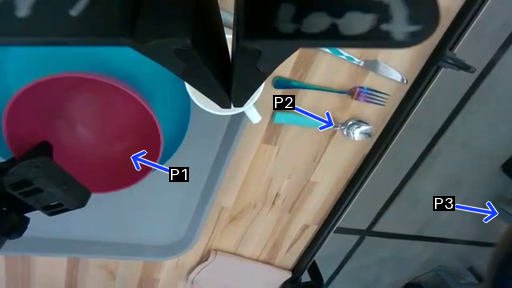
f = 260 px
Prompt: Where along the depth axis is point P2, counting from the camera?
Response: 44.5cm

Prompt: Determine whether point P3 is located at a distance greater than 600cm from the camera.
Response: no

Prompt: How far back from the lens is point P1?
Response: 32.7cm

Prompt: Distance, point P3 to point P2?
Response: 307.1cm

